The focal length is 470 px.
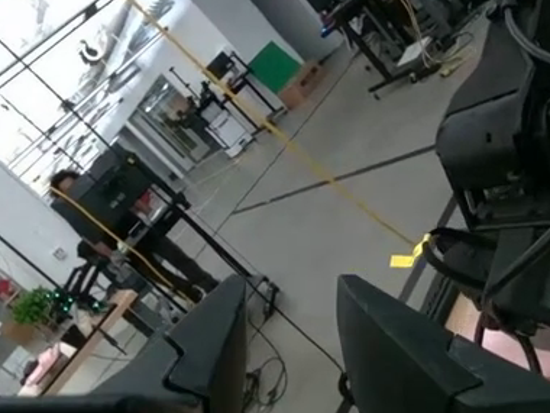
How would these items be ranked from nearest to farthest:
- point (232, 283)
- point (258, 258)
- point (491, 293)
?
1. point (232, 283)
2. point (491, 293)
3. point (258, 258)

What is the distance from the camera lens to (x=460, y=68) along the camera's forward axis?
3984 millimetres

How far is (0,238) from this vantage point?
3.51 metres

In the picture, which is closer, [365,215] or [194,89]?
[365,215]

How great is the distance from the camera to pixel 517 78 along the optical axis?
29.5 centimetres

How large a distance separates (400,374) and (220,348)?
0.03 metres

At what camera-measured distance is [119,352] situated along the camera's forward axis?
2720 millimetres

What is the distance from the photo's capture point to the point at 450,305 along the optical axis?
75.4cm

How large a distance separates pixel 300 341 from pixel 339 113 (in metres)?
3.15

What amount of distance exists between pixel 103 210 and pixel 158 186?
16.72 inches

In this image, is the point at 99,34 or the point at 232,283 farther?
the point at 99,34

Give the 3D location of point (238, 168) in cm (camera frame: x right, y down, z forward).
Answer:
(-44.8, -44.5, 554.0)

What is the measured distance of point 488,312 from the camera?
31.0 centimetres

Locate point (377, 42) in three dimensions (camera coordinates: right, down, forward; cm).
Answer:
(99.3, -161.0, 468.3)

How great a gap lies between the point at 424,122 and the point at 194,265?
2.05m

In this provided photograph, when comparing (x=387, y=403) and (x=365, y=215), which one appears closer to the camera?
(x=387, y=403)

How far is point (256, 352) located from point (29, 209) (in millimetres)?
2187

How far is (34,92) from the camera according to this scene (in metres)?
4.10

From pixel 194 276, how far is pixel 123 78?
2.66 metres

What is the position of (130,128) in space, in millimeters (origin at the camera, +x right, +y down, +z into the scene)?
(-1581, -855, 5033)

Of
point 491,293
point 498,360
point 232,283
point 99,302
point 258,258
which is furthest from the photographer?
point 258,258

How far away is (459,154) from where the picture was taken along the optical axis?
311 millimetres

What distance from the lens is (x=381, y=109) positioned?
4576 mm
